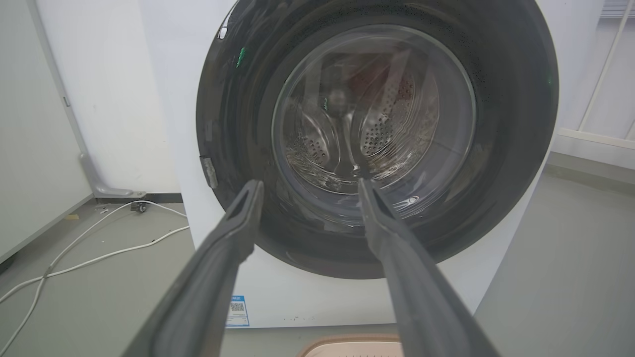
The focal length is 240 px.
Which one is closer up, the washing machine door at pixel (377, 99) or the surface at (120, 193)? The washing machine door at pixel (377, 99) sits closer.
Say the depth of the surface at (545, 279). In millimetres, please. It's 705 millimetres away.
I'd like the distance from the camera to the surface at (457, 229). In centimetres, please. Maybe 40.1 centimetres.
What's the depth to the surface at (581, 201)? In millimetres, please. Maybe 1077 millimetres.
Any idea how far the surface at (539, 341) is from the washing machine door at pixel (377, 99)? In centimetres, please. The distance is about 69.7 centimetres.
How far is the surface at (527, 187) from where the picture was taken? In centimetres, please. Roughly 35.9 centimetres from the viewpoint.
